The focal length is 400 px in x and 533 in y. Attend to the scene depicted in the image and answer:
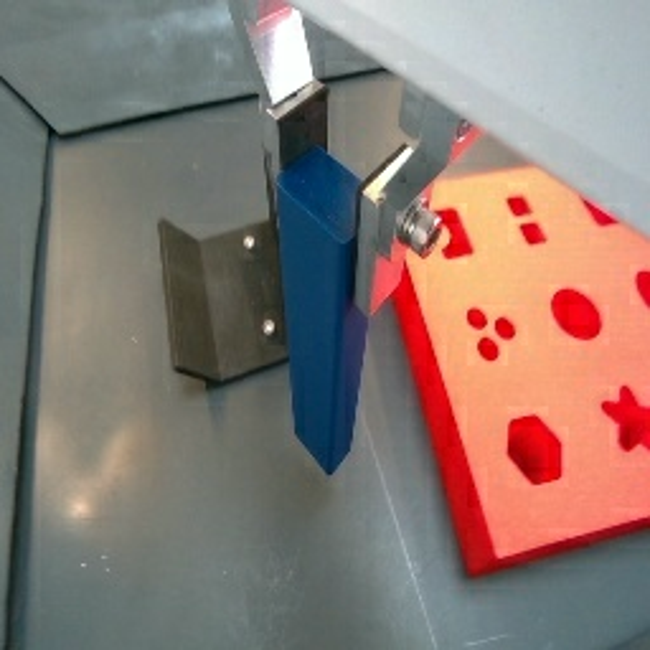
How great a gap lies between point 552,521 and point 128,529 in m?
0.271

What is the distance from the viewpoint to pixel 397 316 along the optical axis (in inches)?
13.69

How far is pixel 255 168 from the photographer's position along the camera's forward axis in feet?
1.419

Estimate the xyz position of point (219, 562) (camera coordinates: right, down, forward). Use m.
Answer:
(-0.065, 0.119, 0.263)

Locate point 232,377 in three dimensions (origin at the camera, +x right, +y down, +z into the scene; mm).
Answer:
(-68, 31, 315)

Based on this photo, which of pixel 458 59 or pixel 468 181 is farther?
pixel 468 181

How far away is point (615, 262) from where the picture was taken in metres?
0.311

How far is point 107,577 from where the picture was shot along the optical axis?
0.847ft

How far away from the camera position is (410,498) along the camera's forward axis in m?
0.281

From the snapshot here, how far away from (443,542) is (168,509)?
0.191 meters

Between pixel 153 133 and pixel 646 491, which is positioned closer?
pixel 646 491

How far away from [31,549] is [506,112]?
0.332m

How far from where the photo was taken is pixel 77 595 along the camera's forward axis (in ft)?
0.832

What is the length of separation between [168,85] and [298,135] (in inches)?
16.11

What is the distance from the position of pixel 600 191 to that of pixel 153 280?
1.185 ft

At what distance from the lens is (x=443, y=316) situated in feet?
0.945

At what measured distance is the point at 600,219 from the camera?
0.332 metres

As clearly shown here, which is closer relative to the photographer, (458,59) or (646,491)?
(458,59)

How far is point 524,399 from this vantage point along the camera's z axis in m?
0.259

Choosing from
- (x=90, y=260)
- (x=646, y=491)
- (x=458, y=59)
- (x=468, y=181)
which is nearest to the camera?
(x=458, y=59)

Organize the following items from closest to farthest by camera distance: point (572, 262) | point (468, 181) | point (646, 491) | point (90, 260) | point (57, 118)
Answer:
point (646, 491), point (572, 262), point (468, 181), point (90, 260), point (57, 118)

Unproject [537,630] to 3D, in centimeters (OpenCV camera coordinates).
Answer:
(13.8, 14.4, 24.6)

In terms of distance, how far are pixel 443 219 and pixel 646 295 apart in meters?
0.167
